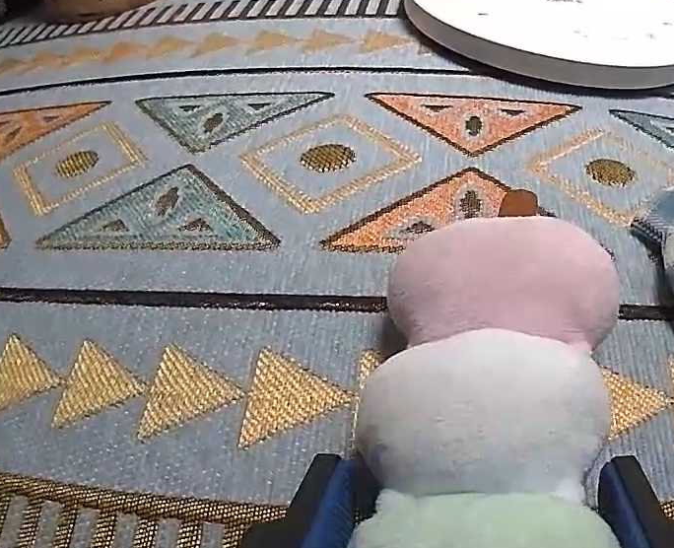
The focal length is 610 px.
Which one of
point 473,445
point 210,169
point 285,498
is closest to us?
point 473,445

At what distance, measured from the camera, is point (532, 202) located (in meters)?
0.187

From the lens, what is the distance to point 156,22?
0.309m

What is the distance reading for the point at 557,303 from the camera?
0.126 meters

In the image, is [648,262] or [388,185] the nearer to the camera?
[648,262]

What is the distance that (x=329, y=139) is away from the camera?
21.7 centimetres

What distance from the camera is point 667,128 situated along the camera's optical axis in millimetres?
218

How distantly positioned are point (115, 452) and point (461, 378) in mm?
86

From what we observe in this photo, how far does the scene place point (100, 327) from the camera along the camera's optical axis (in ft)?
0.536

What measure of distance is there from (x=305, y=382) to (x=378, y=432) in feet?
0.128

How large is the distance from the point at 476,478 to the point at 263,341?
0.074 m

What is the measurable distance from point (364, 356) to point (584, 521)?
75 mm

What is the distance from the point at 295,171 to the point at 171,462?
0.355 ft

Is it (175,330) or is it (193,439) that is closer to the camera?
(193,439)

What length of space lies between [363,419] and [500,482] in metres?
0.030

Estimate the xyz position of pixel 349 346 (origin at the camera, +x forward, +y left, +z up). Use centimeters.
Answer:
(15.4, -0.3, -1.8)

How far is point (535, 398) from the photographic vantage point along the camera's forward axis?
0.104m

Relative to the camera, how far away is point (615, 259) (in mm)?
168

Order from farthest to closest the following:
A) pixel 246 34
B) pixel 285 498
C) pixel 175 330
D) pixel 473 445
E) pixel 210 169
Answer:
pixel 246 34 > pixel 210 169 > pixel 175 330 > pixel 285 498 > pixel 473 445

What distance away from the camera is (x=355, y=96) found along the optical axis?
237 millimetres

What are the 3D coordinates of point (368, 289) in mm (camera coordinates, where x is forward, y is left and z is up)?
(166, -8, -4)

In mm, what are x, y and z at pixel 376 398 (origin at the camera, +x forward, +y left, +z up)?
(115, -7, -24)

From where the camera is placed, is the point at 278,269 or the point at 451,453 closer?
the point at 451,453
